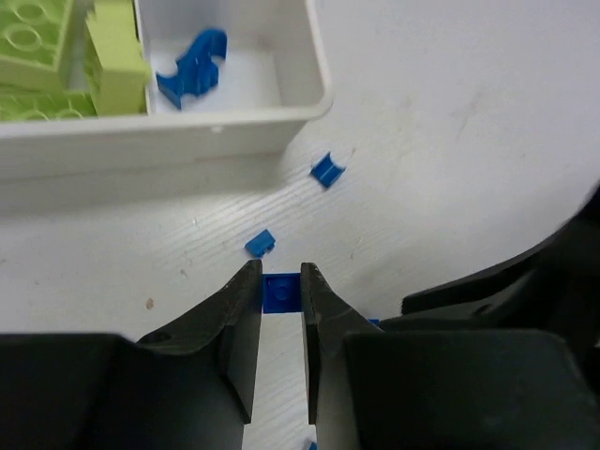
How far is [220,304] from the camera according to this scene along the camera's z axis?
0.098 metres

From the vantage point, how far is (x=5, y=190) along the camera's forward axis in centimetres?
19.8

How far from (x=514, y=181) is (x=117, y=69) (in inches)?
10.79

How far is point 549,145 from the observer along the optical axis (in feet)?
0.970

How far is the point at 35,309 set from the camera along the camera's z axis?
0.190 metres

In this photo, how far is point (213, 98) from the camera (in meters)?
0.232

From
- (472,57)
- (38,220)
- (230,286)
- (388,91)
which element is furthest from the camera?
(472,57)

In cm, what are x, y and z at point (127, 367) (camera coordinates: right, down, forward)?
(-1.6, 1.3, 3.4)

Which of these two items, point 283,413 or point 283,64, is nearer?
point 283,413

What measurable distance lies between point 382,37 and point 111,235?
0.238 m

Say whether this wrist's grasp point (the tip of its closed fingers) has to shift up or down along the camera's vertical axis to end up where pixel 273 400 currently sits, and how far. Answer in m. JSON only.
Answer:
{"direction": "down", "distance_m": 0.081}

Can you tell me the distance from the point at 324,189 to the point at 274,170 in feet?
0.116

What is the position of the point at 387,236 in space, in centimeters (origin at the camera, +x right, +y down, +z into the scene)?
(5.7, 0.4, 24.5)

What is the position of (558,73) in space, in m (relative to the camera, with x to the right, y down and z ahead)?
(0.223, -0.136, 0.315)

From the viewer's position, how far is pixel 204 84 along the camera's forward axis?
0.219m

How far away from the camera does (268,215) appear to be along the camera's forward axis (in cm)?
22.9

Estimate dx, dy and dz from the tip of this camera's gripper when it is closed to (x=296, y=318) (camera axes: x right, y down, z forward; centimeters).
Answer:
(0.2, 3.6, 7.0)

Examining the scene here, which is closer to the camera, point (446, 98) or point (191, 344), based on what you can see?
point (191, 344)

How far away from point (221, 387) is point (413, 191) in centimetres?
22.3

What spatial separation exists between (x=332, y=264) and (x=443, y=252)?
8.1cm

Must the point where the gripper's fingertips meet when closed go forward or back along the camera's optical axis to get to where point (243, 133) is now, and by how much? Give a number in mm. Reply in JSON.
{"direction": "forward", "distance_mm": 42}

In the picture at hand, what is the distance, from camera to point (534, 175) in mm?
285

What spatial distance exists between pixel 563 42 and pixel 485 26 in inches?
3.23

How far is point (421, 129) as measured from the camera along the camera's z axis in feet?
0.883

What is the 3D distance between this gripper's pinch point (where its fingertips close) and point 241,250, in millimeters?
78

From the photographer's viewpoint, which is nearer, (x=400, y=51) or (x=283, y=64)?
(x=283, y=64)

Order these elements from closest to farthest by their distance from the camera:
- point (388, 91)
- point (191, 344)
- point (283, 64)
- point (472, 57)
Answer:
1. point (191, 344)
2. point (283, 64)
3. point (388, 91)
4. point (472, 57)
